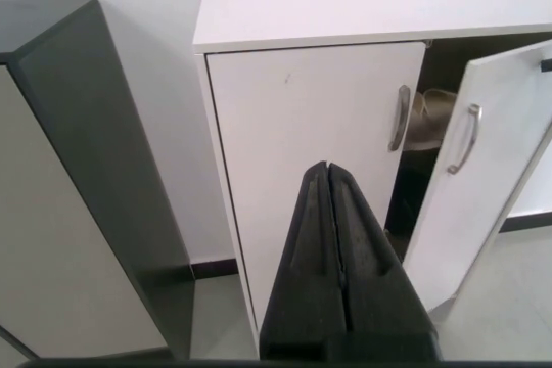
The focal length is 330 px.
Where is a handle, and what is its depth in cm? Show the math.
Position in the image: (405, 91)
Endpoints: (395, 150), (406, 86)
Apparent size = √((406 − 395)² + (150 − 86)²) = 65 px
Physical size ≈ 9.3 cm
Distance from the camera = focal length × physical size ÷ apparent size = 330 × 9.3 ÷ 65 = 47.2 cm
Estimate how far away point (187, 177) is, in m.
0.795
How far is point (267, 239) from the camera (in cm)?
57.6
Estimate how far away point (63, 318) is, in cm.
61.0
